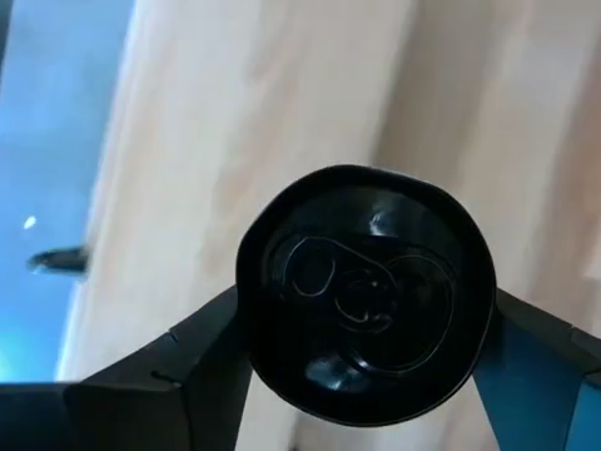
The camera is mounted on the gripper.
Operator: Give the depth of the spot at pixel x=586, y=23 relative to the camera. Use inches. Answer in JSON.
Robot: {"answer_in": 10.3}
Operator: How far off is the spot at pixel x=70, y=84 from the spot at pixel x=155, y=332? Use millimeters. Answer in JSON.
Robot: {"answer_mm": 1281}
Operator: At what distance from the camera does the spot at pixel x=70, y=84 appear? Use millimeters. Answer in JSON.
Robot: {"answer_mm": 1313}
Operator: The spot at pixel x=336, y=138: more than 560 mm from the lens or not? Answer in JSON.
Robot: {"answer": false}
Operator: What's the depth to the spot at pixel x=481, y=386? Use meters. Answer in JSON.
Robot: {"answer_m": 0.090}
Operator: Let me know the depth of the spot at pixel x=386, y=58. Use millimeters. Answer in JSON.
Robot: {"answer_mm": 259}
